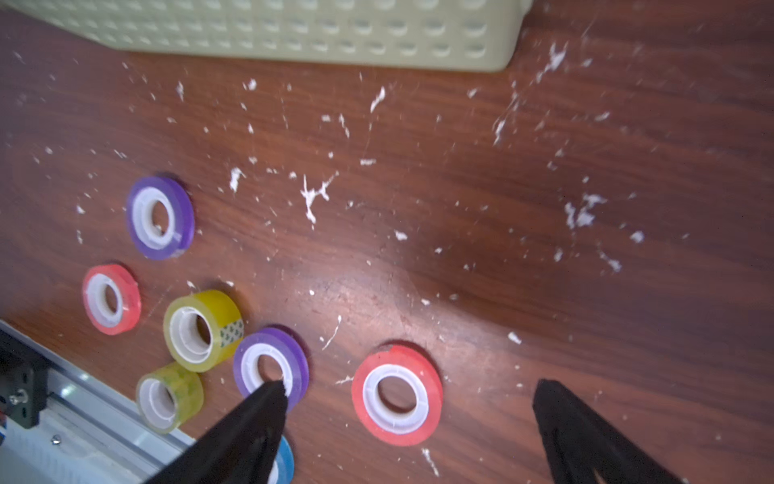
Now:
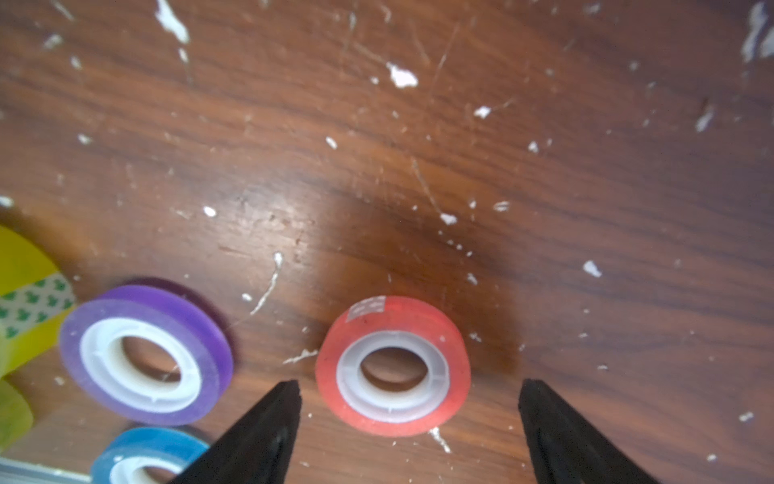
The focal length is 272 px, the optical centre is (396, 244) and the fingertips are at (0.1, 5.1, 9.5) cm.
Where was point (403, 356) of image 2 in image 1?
[404, 387]
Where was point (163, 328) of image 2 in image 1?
[281, 352]
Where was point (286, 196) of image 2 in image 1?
[346, 286]
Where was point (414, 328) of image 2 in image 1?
[405, 364]
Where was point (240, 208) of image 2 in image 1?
[325, 292]
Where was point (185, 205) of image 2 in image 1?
[302, 289]
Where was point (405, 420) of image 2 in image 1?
[402, 432]
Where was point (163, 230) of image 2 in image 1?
[289, 300]
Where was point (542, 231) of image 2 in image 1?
[479, 312]
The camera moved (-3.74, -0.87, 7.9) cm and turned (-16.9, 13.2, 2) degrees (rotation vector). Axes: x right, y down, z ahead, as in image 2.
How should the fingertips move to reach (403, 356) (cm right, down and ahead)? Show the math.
Match in image 1: (404, 387)
Lens distortion: small
Without the rotation = (404, 387) rotated by (16.9, -13.2, -2) degrees = (346, 298)
Disparity in y = 298 − 356 = -58 px
Pixels from centre = 298 − 244 = 54 px
Depth = (focal length × move down − pixels from centre × move ahead) / disparity = (272 × (-0.87) − 54 × 7.9) / (-58) = (-236.64 − 426.6) / (-58) = -663.24 / (-58) = 11.4 cm
Right of the camera ≈ 0.3 cm
Down from the camera ≈ 4.4 cm
Offset = (right, down, depth) − fingertips = (0.3, 4.4, 11.4) − (0.1, 5.1, 9.5) = (0.2, -0.7, 1.9) cm
Between the fingers? no
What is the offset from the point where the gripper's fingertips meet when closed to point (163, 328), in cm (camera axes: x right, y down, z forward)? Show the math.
Match in image 1: (281, 352)
Lens distortion: small
Without the rotation = (281, 352) rotated by (16.9, -13.2, -2) degrees = (213, 279)
Disparity in x = 213 − 163 = 50 px
Pixels from centre = 213 − 396 = -183 px
Depth = (focal length × move right − pixels from centre × move ahead) / disparity = (272 × (-3.74) − (-183) × 7.9) / 50 = (-1017.28 − (-1445.7)) / 50 = 428.42 / 50 = 8.6 cm
Right of the camera ≈ -7.4 cm
Down from the camera ≈ 2.5 cm
Offset = (right, down, depth) − fingertips = (-7.4, 2.5, 8.6) − (0.1, 5.1, 9.5) = (-7.5, -2.6, -0.9) cm
Between the fingers? no
